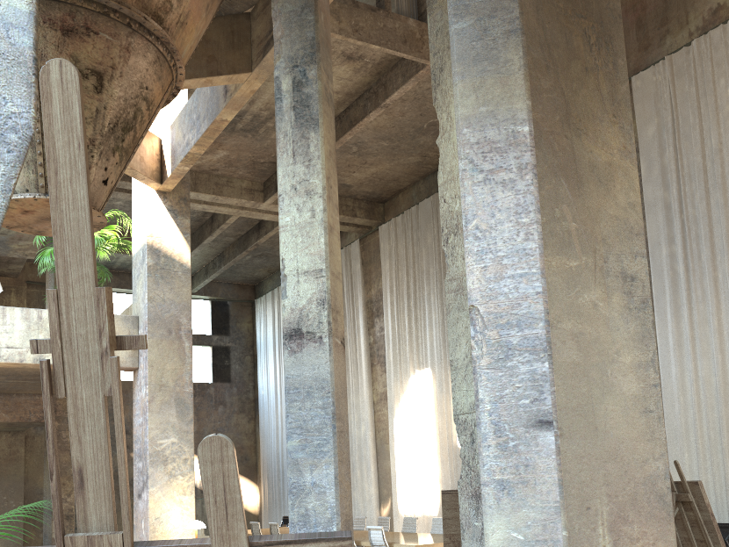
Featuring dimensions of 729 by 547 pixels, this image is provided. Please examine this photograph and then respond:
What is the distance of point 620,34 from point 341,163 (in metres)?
14.2

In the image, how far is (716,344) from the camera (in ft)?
40.1

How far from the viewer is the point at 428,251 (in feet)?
63.9

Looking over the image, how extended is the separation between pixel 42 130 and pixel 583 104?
11.6ft

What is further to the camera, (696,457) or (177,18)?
(696,457)

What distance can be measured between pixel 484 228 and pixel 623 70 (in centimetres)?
237

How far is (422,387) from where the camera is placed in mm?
19111

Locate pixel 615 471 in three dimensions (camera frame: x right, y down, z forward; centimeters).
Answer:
(140, 110, 421)

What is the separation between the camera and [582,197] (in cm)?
462

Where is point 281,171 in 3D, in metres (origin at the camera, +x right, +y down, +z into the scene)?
(-0.54, -0.65, 5.12)

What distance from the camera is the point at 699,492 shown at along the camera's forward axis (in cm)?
454

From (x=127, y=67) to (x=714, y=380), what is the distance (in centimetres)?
1032

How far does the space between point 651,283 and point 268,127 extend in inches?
338

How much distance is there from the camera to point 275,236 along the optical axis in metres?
24.1

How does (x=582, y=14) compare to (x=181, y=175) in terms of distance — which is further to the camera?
(x=181, y=175)

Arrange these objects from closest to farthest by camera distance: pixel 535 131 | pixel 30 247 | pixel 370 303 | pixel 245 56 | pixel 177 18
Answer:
pixel 535 131 < pixel 177 18 < pixel 245 56 < pixel 30 247 < pixel 370 303

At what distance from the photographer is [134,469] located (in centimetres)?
1008

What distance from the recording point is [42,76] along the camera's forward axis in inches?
37.3

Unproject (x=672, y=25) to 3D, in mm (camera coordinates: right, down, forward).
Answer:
(5347, -4269, 14134)

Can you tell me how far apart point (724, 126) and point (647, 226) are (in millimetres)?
1977

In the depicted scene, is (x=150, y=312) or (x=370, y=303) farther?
(x=370, y=303)

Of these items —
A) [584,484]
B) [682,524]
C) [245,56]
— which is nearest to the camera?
[584,484]

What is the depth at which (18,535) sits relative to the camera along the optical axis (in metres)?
22.9
